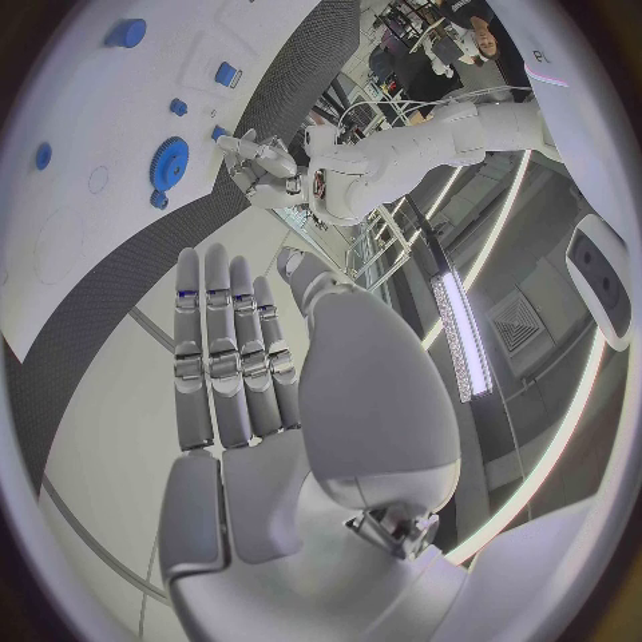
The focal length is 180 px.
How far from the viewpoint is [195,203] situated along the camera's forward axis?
0.287 metres

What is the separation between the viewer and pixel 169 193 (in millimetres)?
193

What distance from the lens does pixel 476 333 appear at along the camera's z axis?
0.420 meters

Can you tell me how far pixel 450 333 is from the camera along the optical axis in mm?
486

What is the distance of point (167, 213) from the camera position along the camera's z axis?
221 millimetres

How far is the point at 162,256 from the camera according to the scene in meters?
0.272

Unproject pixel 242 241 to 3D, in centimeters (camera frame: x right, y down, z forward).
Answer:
(-51.3, -45.8, 118.3)

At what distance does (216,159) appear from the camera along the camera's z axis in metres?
0.247

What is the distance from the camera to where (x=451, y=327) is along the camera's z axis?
487 mm

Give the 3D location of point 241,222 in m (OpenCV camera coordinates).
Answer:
(-0.533, -0.578, 1.180)

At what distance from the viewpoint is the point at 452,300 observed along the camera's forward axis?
49.8cm

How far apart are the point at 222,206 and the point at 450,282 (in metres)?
0.735

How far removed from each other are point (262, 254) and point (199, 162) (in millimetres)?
1077

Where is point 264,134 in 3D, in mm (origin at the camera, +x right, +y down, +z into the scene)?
(-122, -363, 337)
